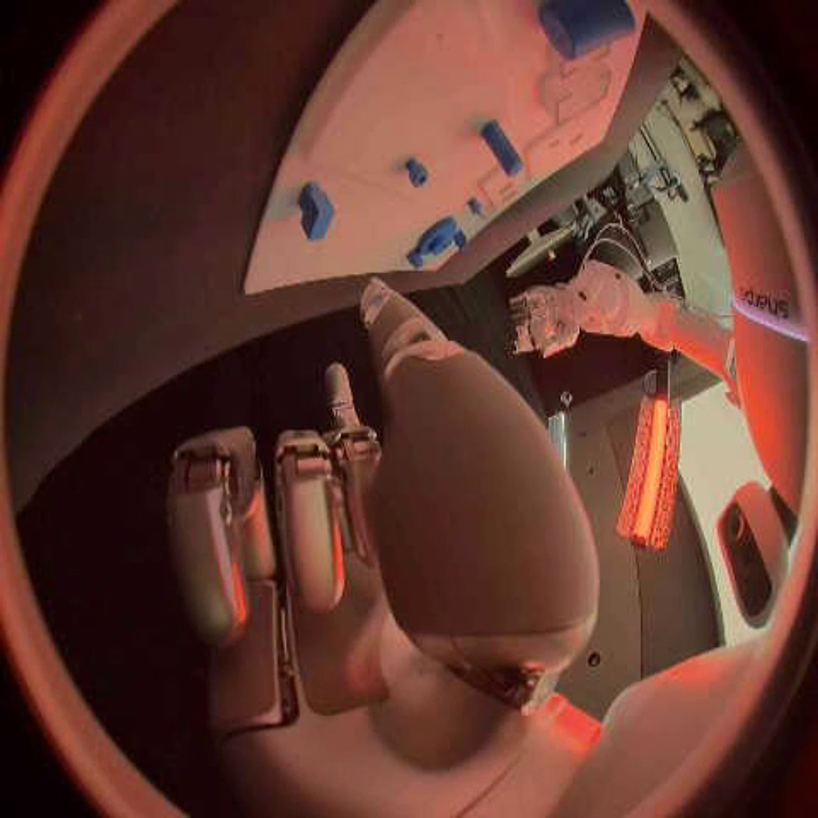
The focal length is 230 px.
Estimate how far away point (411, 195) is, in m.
0.179
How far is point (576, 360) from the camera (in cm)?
217.6
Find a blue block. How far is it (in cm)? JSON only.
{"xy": [316, 208], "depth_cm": 11.3}
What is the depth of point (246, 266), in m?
0.146
